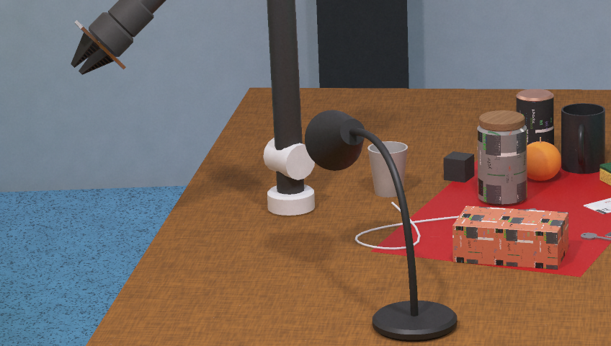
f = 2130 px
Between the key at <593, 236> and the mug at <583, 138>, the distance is 0.31 metres.
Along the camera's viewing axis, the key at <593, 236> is 3.39 metres out.
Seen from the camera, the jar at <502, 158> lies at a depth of 3.52 metres.
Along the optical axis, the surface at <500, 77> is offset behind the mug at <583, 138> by 2.32 metres.
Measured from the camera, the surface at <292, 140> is 3.52 metres away.
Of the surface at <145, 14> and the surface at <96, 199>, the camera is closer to the surface at <145, 14>.
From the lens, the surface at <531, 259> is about 3.28 metres away.
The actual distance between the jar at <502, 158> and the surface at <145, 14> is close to 0.67 metres.
